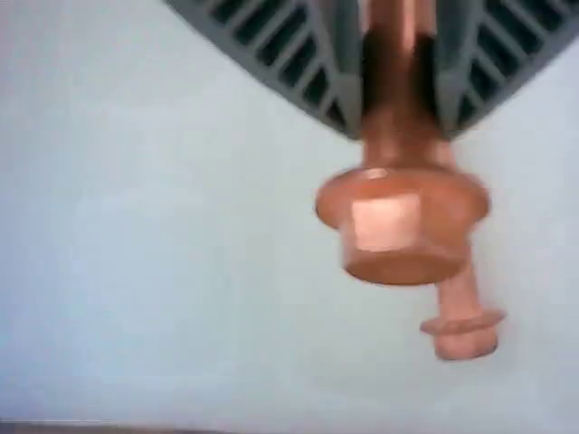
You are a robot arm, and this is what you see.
extra camera distance the spot at (420, 332) compared to the spot at (66, 362) ... 1.7 in
the spot at (179, 183) range from camera ... 7.8 in
front-most of the spot at (385, 70), the spot at (246, 119) ... the spot at (385, 70)
3D distance between the spot at (246, 119) and the spot at (385, 70) ... 5.1 in
measured depth of the spot at (209, 240) ... 8.0 in
est. distance the spot at (179, 183) to the spot at (77, 84) ... 2.5 in
3D distance between the spot at (209, 240) and the spot at (420, 332) ... 5.0 in
